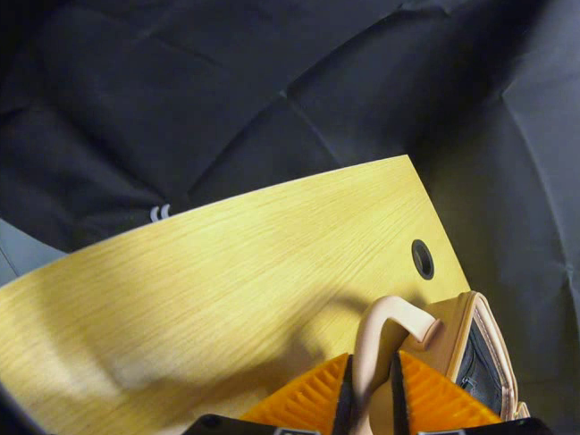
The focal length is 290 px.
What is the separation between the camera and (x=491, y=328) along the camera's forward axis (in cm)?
18.3

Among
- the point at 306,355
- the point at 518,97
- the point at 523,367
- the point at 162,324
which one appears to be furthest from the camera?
the point at 523,367

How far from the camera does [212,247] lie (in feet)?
0.417

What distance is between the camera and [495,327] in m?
0.185

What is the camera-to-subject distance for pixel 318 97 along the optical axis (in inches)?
16.30

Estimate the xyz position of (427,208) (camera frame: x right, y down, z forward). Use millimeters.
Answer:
(184, -16, 350)

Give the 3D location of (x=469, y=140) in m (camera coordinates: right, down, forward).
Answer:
(0.235, -0.127, 0.318)

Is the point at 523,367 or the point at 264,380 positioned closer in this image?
the point at 264,380

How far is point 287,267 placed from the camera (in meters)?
0.152

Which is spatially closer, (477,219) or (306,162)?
(477,219)

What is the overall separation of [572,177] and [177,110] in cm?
59.8

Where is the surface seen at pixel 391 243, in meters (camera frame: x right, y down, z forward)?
(0.091, 0.027, 0.241)

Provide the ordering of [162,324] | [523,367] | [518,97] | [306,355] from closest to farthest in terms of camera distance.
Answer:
1. [162,324]
2. [306,355]
3. [518,97]
4. [523,367]

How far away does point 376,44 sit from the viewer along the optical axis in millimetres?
328

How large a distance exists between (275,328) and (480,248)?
0.366 metres

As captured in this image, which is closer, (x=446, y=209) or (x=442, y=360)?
(x=442, y=360)

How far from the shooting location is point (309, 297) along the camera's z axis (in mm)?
153

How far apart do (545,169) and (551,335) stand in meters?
0.343

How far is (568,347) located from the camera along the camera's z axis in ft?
0.879

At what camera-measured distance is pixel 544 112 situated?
235 mm

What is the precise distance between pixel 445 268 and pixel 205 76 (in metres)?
0.461

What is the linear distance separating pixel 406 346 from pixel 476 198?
11.70 inches

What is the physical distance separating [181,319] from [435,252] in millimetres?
311
